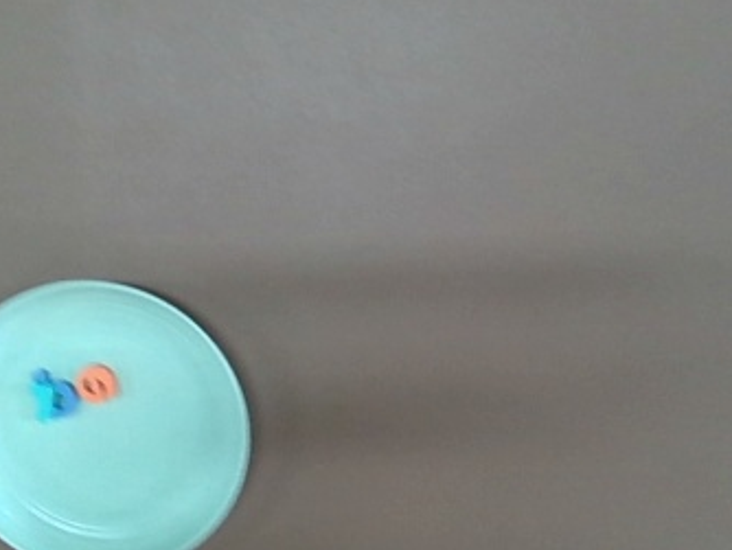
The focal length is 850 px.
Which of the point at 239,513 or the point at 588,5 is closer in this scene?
the point at 588,5

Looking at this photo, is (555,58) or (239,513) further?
(239,513)

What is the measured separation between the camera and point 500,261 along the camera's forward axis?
1.778 ft

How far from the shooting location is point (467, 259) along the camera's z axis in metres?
0.54

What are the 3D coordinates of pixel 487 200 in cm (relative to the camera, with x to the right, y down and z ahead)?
(7.4, -4.6, 53.6)

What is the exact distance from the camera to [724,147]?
1.751ft

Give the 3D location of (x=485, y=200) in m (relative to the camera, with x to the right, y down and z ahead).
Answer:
(0.073, -0.046, 0.536)

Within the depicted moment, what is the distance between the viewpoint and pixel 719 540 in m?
0.57

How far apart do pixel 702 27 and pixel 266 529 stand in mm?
418

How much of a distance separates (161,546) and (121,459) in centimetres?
6.4

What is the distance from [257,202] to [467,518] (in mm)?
251

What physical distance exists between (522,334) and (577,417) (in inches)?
2.62

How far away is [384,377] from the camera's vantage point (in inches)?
21.71

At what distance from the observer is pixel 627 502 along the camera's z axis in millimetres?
566

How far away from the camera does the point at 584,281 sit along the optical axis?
54.4 cm

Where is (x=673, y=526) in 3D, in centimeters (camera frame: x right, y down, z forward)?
(20.3, 16.7, 56.9)

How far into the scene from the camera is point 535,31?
1.713ft

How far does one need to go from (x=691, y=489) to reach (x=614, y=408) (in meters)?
0.08

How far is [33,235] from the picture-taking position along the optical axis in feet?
1.76

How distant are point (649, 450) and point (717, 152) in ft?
0.63

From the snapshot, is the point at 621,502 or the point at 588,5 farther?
the point at 621,502
